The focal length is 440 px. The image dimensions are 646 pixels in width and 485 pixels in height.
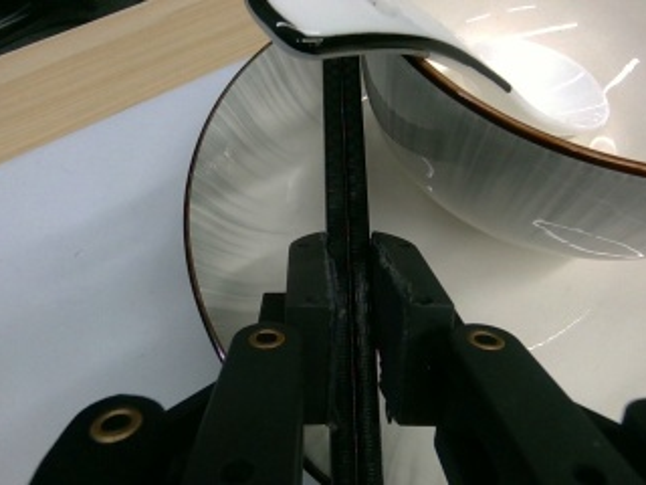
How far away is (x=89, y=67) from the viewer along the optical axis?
0.711 ft

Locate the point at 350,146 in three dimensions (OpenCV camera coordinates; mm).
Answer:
(6, -22, 102)

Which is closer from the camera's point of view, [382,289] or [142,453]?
[142,453]

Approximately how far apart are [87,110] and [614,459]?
0.229 m

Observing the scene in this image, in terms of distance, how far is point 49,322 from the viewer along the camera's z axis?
0.440 ft

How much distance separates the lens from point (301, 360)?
0.063m

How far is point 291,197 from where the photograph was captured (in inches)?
5.70

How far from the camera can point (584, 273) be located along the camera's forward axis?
0.439 ft

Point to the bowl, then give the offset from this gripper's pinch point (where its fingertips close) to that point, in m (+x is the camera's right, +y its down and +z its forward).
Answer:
[568, 190], offset (0.037, -0.017, -0.036)

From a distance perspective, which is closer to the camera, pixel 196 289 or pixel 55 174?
pixel 196 289

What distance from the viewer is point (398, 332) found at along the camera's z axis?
0.074 meters

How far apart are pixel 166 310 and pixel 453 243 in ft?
0.303

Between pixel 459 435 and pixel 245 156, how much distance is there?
0.336ft

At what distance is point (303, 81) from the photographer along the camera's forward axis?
0.505 feet

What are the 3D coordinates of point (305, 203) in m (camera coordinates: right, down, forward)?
(-0.006, -0.013, 0.145)

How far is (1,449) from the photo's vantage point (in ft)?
0.387

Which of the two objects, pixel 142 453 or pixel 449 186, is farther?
pixel 449 186

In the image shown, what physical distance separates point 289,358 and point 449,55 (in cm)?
6.2
